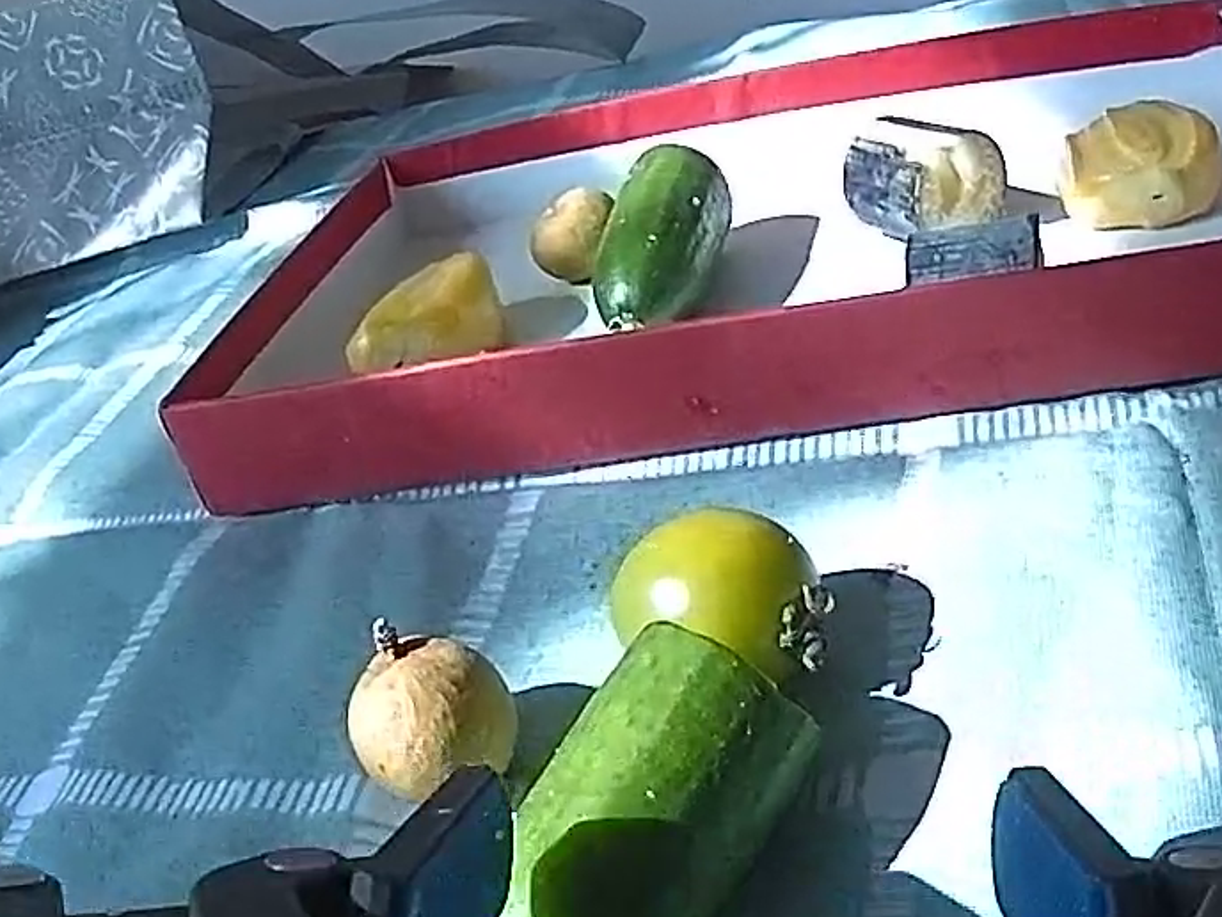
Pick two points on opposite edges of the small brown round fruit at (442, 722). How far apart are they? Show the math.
Actual size ~ 2.9 cm
Edges: (353, 693), (515, 747)
Size in pixels = sqrt((515 - 353)**2 + (747 - 693)**2) = 171 px
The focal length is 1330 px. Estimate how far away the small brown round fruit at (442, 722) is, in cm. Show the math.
Depth = focal length * actual size / size in pixels = 1330 * 2.9 / 171 = 22.6 cm
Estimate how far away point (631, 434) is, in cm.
30.1
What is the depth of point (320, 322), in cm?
39.4
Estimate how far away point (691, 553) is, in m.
0.222
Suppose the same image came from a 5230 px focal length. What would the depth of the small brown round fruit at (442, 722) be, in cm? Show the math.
Depth = focal length * actual size / size in pixels = 5230 * 2.9 / 171 = 88.7 cm
